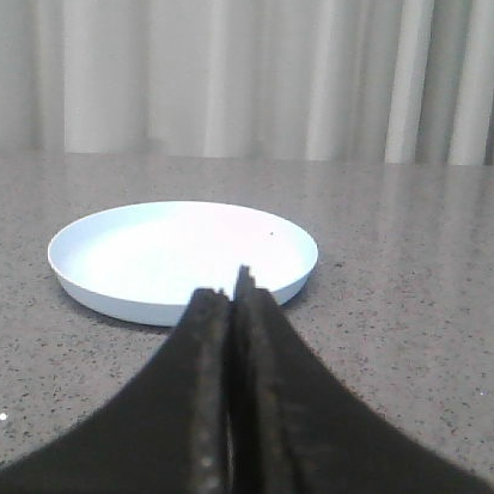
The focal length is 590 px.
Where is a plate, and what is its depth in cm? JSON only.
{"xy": [133, 261], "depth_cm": 42.6}
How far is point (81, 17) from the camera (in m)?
0.70
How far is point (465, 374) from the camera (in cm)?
30.7
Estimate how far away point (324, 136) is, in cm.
75.5
